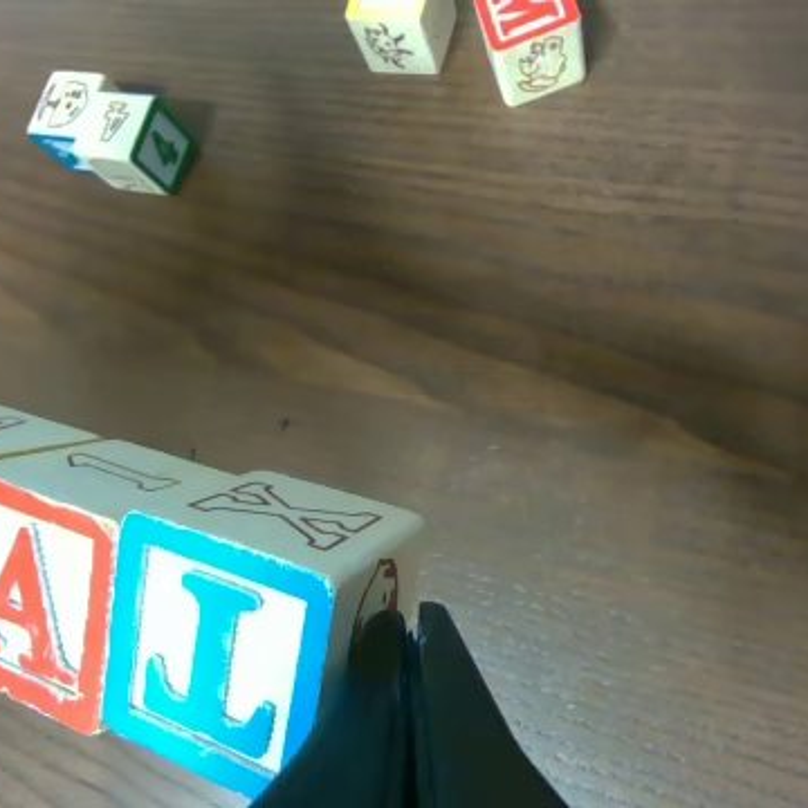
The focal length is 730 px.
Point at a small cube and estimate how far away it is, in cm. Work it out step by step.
Position in the image: (515, 41)
Edges: (489, 53), (583, 43)
Apparent span = sqrt((583 - 489)**2 + (53 - 43)**2) = 95 px
Real span ~ 3.2 cm
Distance from the camera = focal length * real span / apparent span = 730 * 3.2 / 95 = 24.6 cm
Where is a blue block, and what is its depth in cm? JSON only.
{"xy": [221, 631], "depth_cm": 8.5}
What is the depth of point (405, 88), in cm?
28.4
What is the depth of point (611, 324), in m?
0.235
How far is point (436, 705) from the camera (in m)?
0.067
